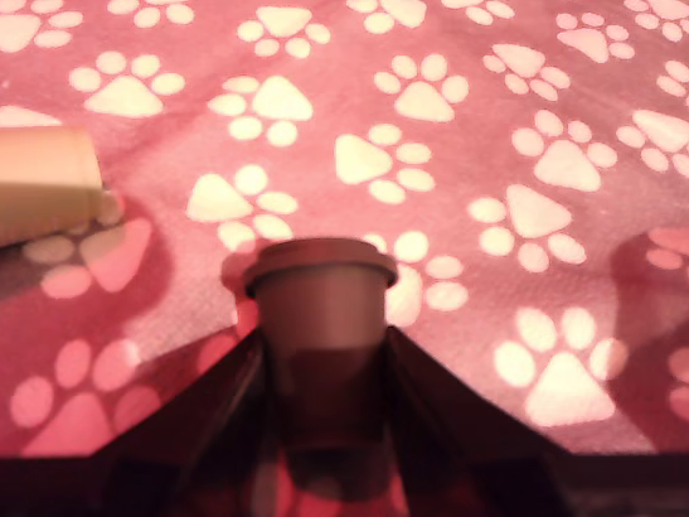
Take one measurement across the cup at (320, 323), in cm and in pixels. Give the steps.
Physical size ≈ 4.0 cm
Opposite edges: (320, 238), (320, 449)
Size in the image = 449 − 238 = 211 px
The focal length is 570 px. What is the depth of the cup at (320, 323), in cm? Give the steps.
Depth = focal length × physical size / size in the image = 570 × 4.0 / 211 = 10.8 cm
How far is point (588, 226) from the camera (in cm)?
17.1
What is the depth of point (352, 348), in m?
0.11
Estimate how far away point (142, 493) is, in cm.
6.0
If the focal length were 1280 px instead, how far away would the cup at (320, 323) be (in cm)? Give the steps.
Depth = focal length × physical size / size in the image = 1280 × 4.0 / 211 = 24.3 cm
